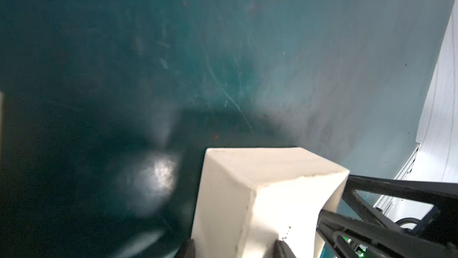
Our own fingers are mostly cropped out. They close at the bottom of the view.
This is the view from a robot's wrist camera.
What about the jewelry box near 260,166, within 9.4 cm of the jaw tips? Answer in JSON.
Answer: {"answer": true}
